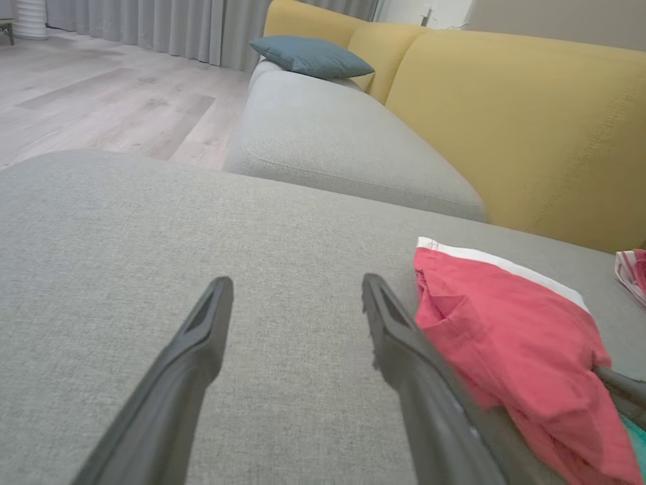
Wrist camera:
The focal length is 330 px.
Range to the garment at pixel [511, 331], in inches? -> Roughly 8.4 inches from the viewpoint.
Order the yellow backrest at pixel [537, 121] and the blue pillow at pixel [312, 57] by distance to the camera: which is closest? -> The yellow backrest is nearer.
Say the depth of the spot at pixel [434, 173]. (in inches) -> It's 29.0 inches away.
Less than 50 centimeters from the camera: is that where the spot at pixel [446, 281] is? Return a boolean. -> true
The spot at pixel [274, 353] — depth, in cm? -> Estimated at 20.6 centimeters.
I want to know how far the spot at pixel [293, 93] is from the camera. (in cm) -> I'd say 101.2 centimeters.
